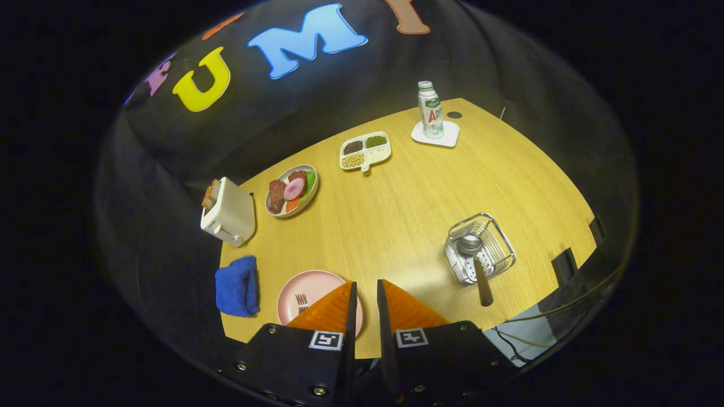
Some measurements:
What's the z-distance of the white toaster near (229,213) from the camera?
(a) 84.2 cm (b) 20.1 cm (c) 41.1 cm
c
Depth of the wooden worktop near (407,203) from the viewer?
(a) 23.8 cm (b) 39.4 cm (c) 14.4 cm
b
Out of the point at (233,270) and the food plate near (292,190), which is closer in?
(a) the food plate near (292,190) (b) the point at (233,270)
b
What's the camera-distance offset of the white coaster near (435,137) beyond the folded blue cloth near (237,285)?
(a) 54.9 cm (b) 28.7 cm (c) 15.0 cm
c
